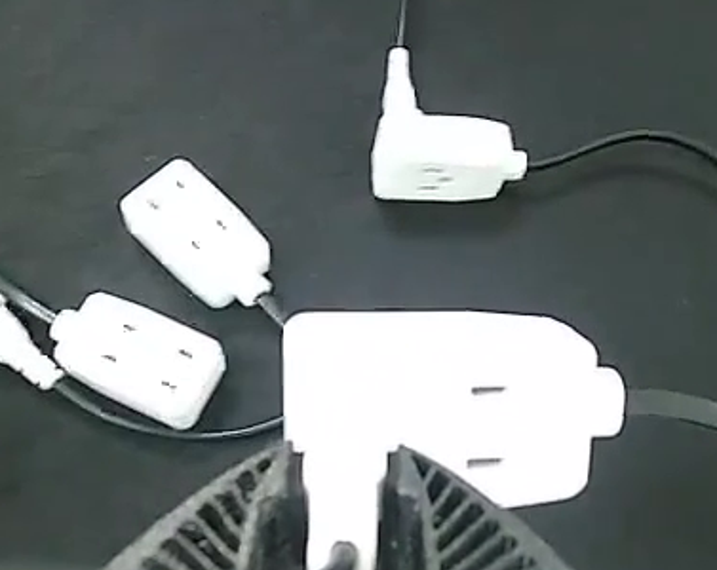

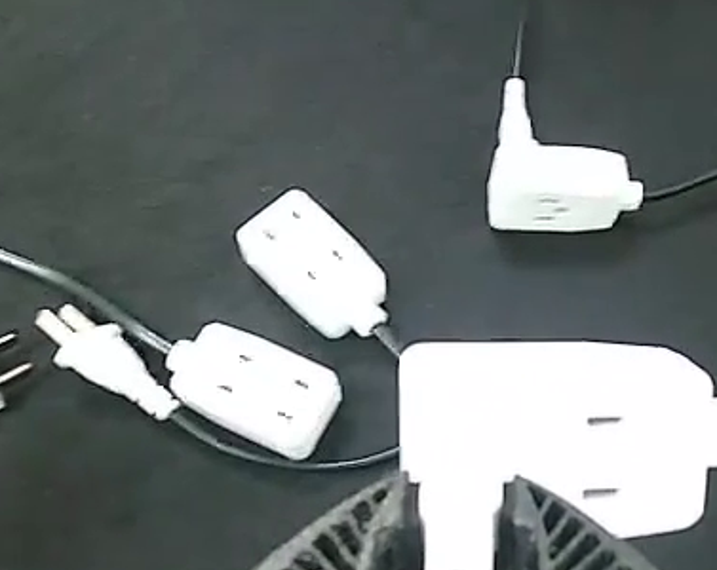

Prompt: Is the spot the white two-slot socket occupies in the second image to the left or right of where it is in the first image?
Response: right

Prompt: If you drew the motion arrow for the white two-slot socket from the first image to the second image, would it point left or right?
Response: right

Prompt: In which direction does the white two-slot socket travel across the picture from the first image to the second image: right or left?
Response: right

